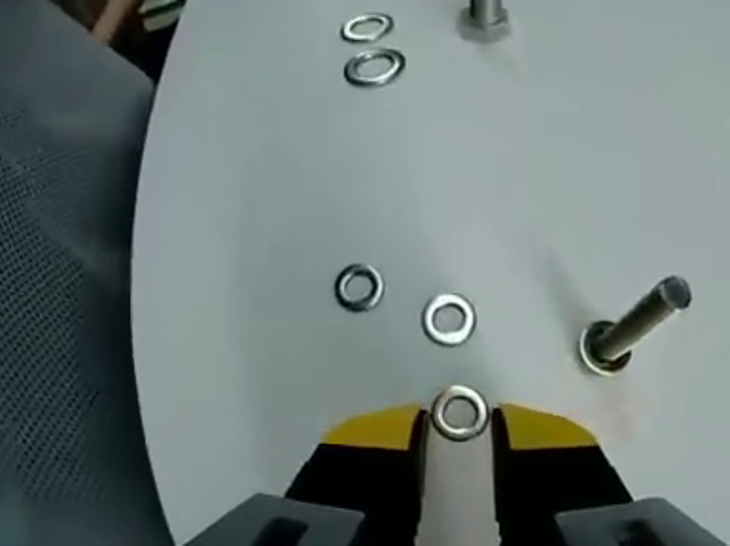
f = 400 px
<question>Depth estimate for the small steel washer @ (460, 414), please.</question>
<answer>12.9 centimetres</answer>
<question>How far away from the viewer does the small threaded stud @ (640, 324) sit?</question>
<answer>8.6 centimetres</answer>
<question>Is the surface at (541, 305) nearer to the camera than the surface at (589, 505), or the other way round?</question>
<answer>the surface at (589, 505)</answer>
<question>From the camera's viewpoint, is the surface at (280, 61) closer in than the surface at (630, 320)?</question>
<answer>no</answer>
<question>Checking: how far is the surface at (555, 237) from my camera right now?</question>
<answer>14.6 centimetres</answer>
